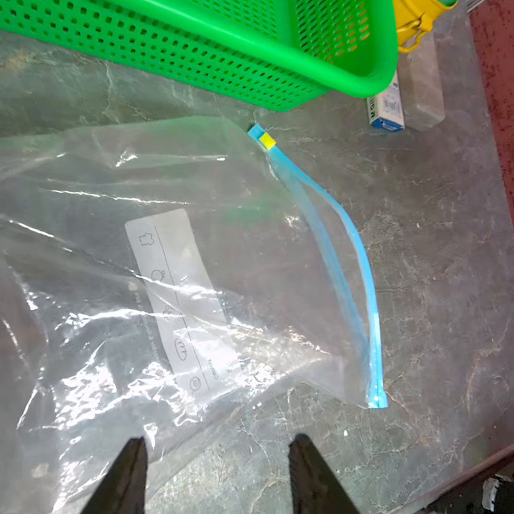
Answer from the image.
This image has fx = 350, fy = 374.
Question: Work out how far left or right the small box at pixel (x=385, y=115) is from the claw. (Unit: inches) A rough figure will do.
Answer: right: 8 in

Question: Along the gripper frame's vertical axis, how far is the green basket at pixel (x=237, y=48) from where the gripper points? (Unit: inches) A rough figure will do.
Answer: up: 4 in

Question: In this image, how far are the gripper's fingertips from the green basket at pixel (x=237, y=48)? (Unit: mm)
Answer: 207 mm

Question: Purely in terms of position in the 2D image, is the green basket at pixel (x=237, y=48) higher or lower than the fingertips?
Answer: higher

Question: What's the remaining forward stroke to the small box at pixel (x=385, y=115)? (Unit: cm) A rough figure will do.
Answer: 39 cm

